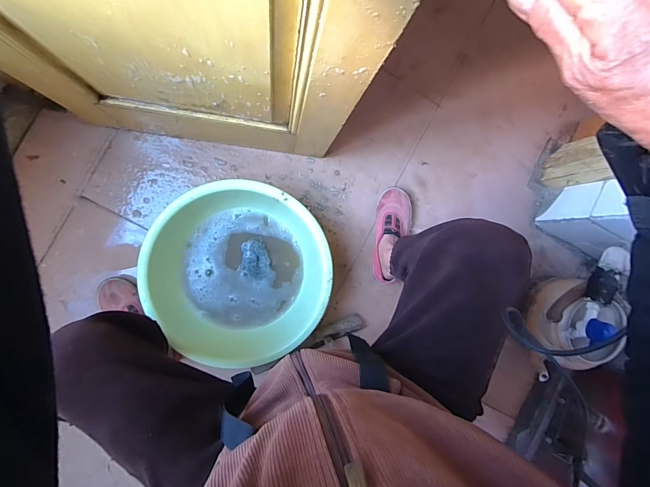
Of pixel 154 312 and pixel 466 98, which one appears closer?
pixel 154 312

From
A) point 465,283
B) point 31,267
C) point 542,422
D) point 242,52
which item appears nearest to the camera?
point 31,267

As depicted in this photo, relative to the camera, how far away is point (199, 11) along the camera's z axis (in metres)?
0.298

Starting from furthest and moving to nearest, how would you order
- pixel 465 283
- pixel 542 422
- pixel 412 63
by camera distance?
pixel 542 422
pixel 412 63
pixel 465 283

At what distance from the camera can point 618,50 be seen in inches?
5.96

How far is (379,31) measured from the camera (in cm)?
28.8

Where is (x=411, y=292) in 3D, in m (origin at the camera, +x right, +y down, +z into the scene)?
(0.124, 0.071, 0.475)

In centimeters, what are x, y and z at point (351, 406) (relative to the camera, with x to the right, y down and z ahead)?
(2.0, 12.3, 24.8)

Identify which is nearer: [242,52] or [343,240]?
[242,52]

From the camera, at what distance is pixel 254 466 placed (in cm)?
21.5

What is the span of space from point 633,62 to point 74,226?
2.895ft

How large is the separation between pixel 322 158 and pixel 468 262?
0.482m

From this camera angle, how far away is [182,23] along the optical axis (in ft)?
1.046

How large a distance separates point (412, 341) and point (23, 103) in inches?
33.58

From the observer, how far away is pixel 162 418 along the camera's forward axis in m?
0.369

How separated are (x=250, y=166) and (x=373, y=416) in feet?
2.091

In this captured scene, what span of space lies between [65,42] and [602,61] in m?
0.502

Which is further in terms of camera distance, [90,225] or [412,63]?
[412,63]

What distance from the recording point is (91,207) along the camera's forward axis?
0.713 metres

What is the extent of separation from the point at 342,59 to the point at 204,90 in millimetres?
225

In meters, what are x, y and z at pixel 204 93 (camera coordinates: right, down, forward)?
(-0.172, -0.216, 0.472)

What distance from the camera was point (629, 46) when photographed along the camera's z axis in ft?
0.490

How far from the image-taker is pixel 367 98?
773mm
